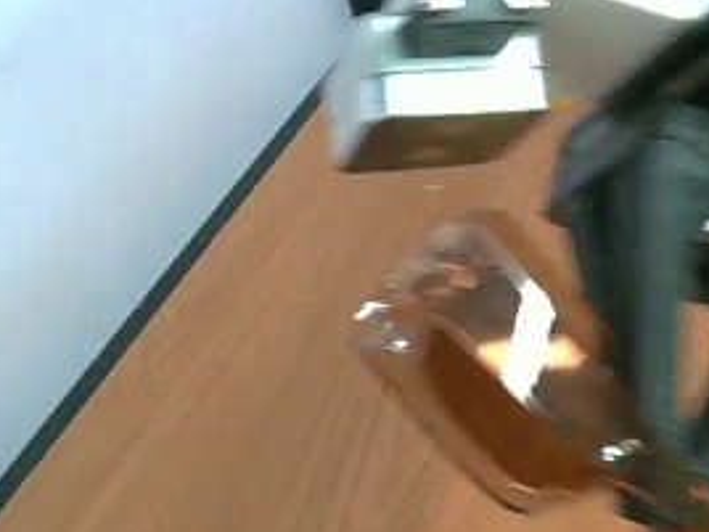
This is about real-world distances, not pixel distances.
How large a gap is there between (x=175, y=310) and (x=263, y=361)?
8.5cm

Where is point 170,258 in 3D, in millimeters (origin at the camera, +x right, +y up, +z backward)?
(-122, 4, -722)

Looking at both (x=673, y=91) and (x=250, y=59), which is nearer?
(x=673, y=91)

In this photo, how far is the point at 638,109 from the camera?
0.756 ft

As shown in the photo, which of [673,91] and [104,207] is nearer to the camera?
[673,91]

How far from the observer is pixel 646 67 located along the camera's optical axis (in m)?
0.226

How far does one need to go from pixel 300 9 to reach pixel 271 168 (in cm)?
17.0

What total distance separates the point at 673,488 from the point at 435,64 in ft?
0.327

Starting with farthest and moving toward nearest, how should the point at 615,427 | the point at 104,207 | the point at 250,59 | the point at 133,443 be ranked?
the point at 250,59 → the point at 104,207 → the point at 133,443 → the point at 615,427

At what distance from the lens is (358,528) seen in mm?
471

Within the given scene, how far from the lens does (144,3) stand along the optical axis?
2.248ft

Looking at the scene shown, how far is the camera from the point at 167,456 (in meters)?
0.541

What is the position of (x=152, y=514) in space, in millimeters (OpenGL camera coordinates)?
(-98, -123, -513)

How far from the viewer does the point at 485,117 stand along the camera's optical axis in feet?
0.703

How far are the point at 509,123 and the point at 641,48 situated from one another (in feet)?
0.114

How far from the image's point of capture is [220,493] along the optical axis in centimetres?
51.1

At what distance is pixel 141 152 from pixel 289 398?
221 millimetres

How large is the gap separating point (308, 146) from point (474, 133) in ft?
1.769

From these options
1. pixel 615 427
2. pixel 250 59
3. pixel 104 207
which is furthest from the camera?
pixel 250 59

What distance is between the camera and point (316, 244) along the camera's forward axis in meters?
0.657

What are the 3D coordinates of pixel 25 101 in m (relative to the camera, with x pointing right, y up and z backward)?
(-0.178, 0.088, -0.602)

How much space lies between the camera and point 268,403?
55.4cm

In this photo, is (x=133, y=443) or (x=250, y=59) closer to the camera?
(x=133, y=443)
